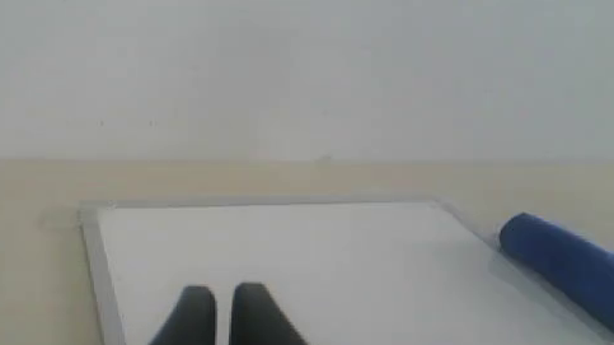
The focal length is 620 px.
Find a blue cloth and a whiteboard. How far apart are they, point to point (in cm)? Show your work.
Blue cloth: pixel (572, 265), depth: about 55.4 cm
Whiteboard: pixel (331, 284), depth: about 53.1 cm
Offset in the image plane: about 21.5 cm
Depth offset = 55.4 - 53.1 = 2.3 cm
Distance = sqrt(offset in the image plane^2 + depth offset^2) = sqrt(21.5^2 + 2.3^2) = 21.6 cm
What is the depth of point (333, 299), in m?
0.512
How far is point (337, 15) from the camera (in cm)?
65.5
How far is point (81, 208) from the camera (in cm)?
59.4
